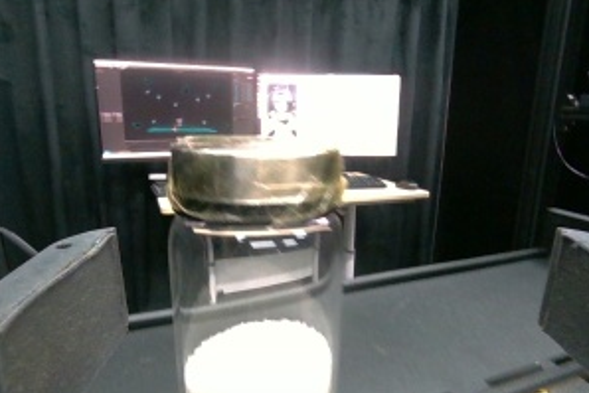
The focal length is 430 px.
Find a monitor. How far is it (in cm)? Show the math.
Location: (165, 101)
Opposite edges: (99, 110), (253, 104)
Span in pixels = √((253 − 99)² + (110 − 104)²) = 154 px
True span ≈ 62.9 cm
Depth = focal length × true span / span in pixels = 430 × 62.9 / 154 = 175.6 cm
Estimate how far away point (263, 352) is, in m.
0.124
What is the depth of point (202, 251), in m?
0.119
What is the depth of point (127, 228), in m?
1.978
